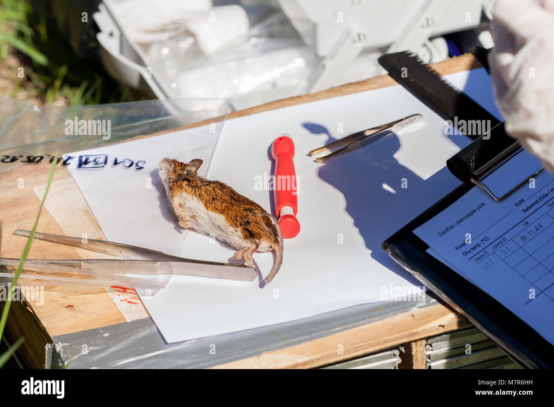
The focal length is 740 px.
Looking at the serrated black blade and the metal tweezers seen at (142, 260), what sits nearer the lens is the metal tweezers.
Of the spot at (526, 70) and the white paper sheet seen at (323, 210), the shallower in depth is the spot at (526, 70).
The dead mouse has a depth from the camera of forty-eight centimetres.
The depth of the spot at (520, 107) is thirty-five centimetres.
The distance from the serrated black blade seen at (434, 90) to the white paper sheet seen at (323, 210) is sixteen centimetres.
